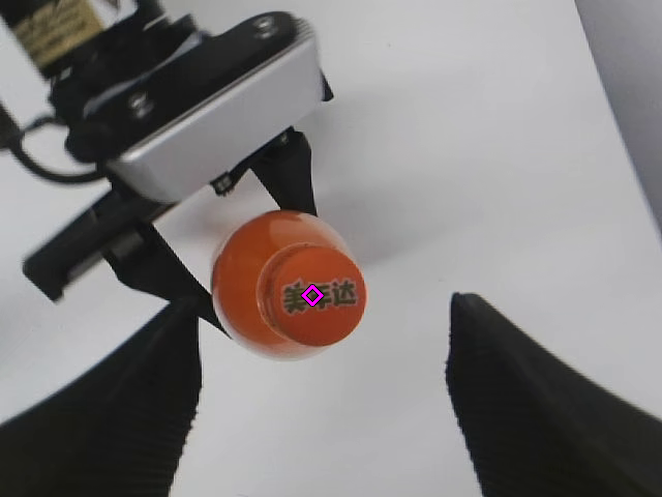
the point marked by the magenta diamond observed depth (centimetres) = 14.8
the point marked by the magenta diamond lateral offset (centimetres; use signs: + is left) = 0.4
